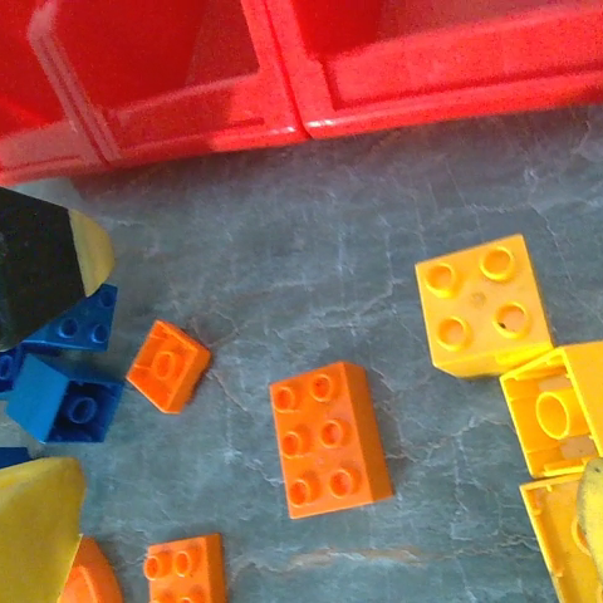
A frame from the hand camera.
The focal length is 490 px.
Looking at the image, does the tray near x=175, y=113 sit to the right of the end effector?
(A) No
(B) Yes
A
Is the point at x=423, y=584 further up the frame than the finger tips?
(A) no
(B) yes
A
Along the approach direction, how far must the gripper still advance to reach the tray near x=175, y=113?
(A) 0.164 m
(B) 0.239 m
A
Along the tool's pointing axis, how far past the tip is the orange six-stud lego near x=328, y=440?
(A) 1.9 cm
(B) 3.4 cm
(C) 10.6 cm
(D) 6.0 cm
D
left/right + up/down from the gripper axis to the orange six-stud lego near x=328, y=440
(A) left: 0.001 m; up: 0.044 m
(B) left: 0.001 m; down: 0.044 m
B
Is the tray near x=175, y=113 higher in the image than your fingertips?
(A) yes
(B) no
A
